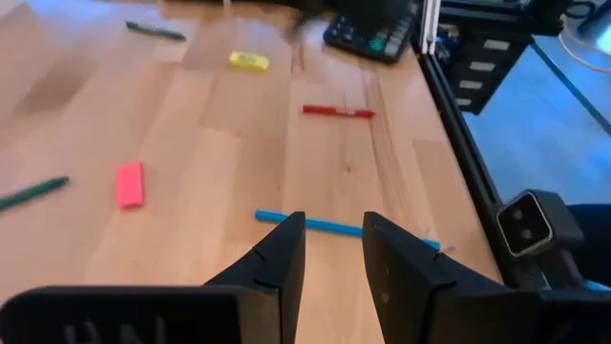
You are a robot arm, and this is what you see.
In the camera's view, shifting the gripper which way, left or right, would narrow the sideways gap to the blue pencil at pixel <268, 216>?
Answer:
left
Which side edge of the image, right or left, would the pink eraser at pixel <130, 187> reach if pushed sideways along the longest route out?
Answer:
right
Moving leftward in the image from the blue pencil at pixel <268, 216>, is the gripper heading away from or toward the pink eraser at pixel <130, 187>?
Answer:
toward
